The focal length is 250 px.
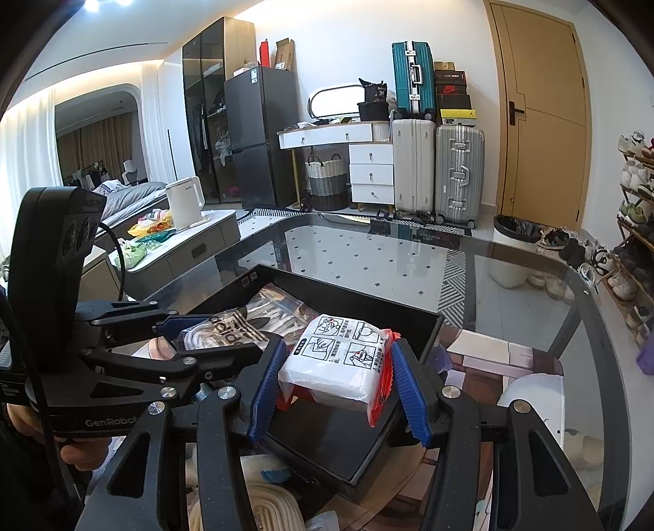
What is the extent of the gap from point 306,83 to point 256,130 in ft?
2.327

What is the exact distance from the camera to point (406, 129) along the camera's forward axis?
4.727 ft

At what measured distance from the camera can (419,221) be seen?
1735 mm

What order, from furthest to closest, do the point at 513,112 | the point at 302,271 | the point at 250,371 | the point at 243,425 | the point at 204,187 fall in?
the point at 204,187 > the point at 513,112 > the point at 302,271 > the point at 250,371 > the point at 243,425

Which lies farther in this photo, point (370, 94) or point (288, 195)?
point (288, 195)

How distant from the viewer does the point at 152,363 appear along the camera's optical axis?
9.2cm

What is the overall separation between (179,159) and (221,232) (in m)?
2.517

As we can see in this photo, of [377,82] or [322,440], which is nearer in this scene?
[322,440]

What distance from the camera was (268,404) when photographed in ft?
0.274

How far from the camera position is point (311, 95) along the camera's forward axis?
6.116 feet

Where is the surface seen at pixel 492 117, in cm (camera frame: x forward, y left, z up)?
(142.6, -125.3, 136.0)

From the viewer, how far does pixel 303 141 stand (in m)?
1.808

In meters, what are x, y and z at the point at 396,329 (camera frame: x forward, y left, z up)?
(0.172, -0.040, -0.033)

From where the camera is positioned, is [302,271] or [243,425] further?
[302,271]

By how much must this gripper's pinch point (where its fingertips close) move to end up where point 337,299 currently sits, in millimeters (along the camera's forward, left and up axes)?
(62, 3, 24)

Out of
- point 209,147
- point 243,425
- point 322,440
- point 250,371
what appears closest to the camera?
point 243,425

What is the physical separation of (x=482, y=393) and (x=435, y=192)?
1.733 meters

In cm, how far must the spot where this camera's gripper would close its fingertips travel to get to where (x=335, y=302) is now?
6.8

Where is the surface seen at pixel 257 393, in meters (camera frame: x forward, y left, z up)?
(0.079, 0.029, -0.039)

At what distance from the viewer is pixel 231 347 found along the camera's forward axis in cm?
13.1

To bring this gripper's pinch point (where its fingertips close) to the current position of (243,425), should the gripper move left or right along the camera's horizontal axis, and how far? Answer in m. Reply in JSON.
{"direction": "left", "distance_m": 0.032}

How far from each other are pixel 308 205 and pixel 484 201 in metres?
1.589

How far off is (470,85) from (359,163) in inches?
48.05

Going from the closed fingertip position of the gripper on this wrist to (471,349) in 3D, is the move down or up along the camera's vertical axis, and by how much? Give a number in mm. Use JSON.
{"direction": "down", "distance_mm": 29}

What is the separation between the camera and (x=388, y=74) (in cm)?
153.4

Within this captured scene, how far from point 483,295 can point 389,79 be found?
1895 mm

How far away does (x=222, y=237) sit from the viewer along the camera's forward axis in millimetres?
1014
